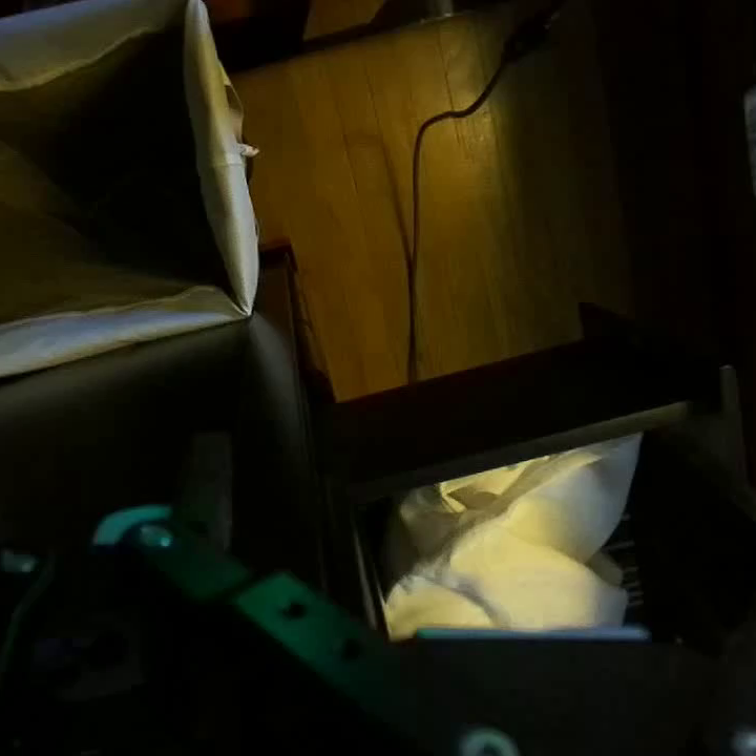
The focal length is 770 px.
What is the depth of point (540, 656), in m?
0.092
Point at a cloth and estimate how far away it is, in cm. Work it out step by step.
Location: (499, 533)
Edge pixels: (388, 543), (612, 531)
Size in pixels = sqrt((612 - 388)**2 + (543 - 531)**2) = 224 px
Actual size ~ 16.8 cm
Distance = focal length * actual size / size in pixels = 770 * 16.8 / 224 = 57.8 cm
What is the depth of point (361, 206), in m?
1.317
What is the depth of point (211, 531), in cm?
12.5
